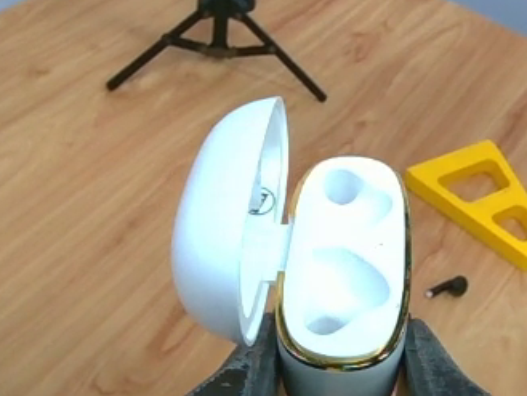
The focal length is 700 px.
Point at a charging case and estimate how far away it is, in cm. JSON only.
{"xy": [330, 257], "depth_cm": 12.4}
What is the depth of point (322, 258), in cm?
12.4
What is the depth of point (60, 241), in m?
0.48
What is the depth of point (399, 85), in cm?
67.3
